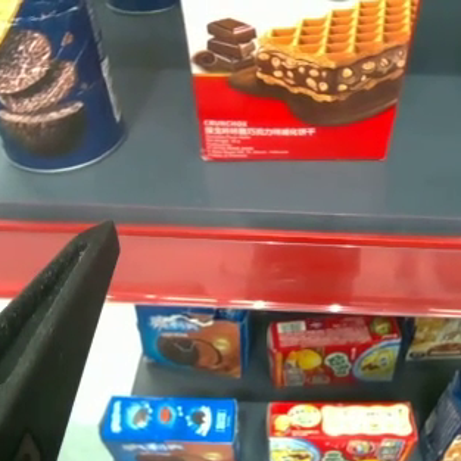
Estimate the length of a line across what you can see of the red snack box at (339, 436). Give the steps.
Real span ≈ 14.5 cm
Opposite edges: (270, 436), (416, 436)
Span in pixels = 416 - 270 = 146 px
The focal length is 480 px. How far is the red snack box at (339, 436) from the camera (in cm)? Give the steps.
Distance from the camera = focal length * real span / span in pixels = 480 * 14.5 / 146 = 47.7 cm
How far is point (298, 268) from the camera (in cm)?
23.0
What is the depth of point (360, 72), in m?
0.214
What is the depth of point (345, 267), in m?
0.227
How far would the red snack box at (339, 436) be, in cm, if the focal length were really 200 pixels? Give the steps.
Distance from the camera = focal length * real span / span in pixels = 200 * 14.5 / 146 = 19.9 cm
